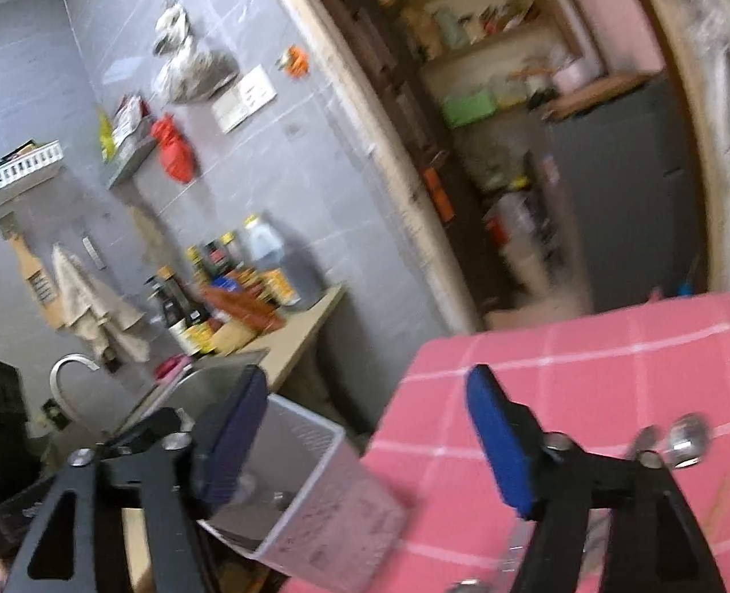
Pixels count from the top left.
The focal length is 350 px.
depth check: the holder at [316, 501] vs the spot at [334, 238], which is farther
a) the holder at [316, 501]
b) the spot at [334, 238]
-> b
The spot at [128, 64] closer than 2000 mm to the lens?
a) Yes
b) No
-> a
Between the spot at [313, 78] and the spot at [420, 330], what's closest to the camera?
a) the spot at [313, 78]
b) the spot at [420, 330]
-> a
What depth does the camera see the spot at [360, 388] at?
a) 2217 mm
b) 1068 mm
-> b
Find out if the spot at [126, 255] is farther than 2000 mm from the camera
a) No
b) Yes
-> a
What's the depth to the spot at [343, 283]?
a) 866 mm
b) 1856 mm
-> a
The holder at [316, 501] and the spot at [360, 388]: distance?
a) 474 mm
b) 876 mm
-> b
